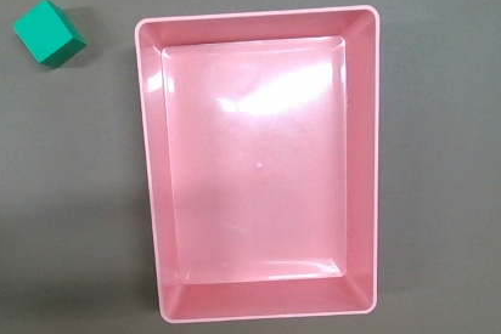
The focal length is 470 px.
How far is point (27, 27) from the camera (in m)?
0.509
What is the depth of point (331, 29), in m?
0.529
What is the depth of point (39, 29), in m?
0.509
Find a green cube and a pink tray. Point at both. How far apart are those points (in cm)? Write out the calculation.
Green cube: pixel (44, 28), depth ≈ 50.9 cm
Pink tray: pixel (260, 101), depth ≈ 57.1 cm
Offset in the image plane ≈ 24.7 cm
Depth offset = 57.1 − 50.9 = 6.2 cm
Total distance = √(offset in the image plane² + depth offset²) = √(24.7² + 6.2²) = 25.5 cm
